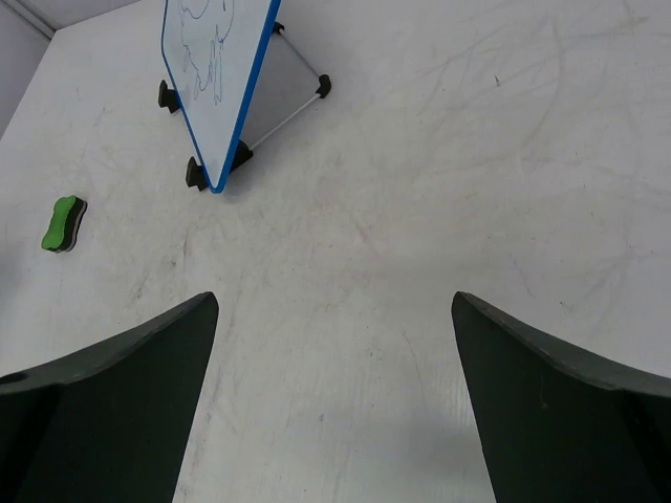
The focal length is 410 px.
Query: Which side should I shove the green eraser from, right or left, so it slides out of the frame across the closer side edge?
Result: right
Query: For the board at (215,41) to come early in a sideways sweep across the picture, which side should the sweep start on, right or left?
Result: left
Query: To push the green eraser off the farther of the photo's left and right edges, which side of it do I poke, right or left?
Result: left
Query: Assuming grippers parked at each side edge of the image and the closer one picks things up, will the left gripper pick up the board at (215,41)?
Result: yes
